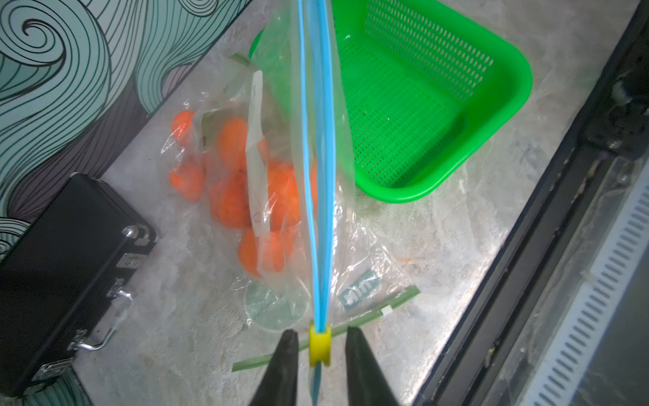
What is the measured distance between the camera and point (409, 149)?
15.02 inches

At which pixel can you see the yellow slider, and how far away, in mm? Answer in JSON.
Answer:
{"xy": [319, 346], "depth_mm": 87}

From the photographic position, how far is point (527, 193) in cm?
33.3

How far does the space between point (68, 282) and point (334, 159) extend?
20.70 inches

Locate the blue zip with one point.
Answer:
[327,157]

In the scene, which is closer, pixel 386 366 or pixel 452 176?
pixel 386 366

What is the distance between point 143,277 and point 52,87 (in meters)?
0.369

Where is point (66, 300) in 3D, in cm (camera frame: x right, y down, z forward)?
(-40.8, 14.0, 36.3)

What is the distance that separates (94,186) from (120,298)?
0.202 m

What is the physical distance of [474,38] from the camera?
314 mm

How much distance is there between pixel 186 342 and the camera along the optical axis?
371 millimetres

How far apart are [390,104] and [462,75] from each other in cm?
11.2

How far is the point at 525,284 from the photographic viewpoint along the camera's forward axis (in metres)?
0.305

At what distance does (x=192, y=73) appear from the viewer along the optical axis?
538mm

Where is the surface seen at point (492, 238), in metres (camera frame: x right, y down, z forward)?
(0.248, 0.042, 0.326)

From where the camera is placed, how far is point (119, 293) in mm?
403

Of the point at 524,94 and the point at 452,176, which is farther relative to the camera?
the point at 452,176

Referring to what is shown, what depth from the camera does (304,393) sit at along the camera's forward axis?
1.042 ft

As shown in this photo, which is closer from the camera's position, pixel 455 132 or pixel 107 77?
pixel 455 132
